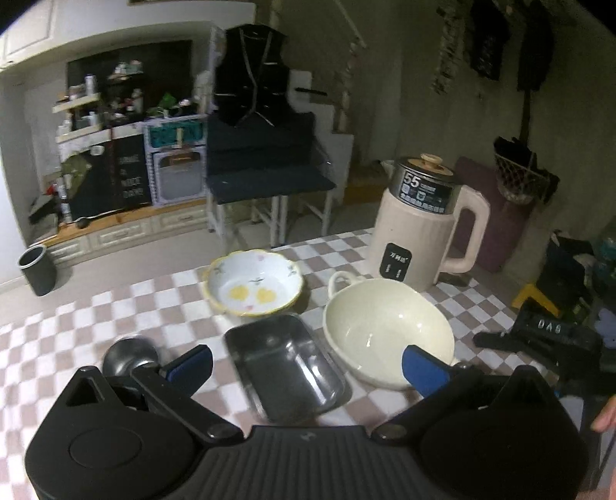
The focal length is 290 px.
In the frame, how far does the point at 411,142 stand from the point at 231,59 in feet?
6.172

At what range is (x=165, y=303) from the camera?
1.362ft

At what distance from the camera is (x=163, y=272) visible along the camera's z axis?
162.3cm

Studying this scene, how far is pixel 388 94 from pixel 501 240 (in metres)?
1.708

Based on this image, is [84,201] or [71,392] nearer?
[71,392]

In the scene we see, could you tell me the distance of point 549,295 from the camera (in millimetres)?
1348

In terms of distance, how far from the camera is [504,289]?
6.067ft

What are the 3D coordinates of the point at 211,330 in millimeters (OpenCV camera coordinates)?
(-135, 71, 389)

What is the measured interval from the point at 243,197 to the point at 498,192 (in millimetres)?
1857

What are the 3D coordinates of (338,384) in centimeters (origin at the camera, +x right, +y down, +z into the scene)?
(3.4, 11.4, 29.9)

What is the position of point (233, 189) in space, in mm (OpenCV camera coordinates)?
(-443, -555, 1641)

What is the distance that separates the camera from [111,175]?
57.31 inches

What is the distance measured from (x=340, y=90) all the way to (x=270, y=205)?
1.091 metres

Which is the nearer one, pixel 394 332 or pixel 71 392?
pixel 71 392

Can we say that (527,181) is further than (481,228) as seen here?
Yes

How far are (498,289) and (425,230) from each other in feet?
6.296

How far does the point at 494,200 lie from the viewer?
1.830 m

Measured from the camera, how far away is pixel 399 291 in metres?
0.424

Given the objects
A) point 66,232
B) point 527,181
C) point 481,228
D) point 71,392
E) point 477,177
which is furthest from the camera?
point 477,177

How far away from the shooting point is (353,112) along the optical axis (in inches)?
84.05

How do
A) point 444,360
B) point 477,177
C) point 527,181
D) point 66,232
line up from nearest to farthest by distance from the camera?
1. point 444,360
2. point 527,181
3. point 66,232
4. point 477,177

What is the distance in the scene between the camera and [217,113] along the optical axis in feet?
4.935

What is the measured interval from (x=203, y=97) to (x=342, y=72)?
1.062 meters
